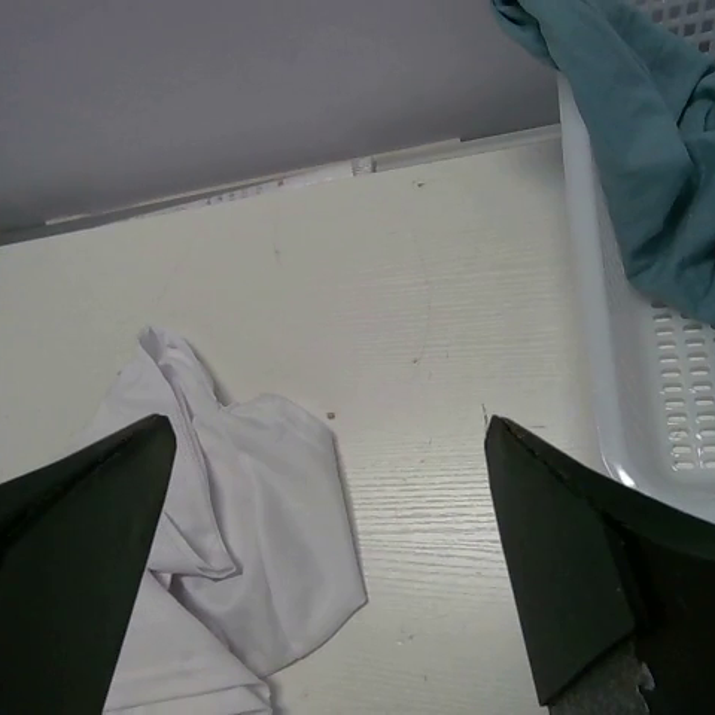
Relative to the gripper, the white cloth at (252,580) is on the left.
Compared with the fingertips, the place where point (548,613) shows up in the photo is lower.
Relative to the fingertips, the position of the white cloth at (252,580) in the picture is lower.
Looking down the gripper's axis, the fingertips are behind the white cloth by 6 cm.
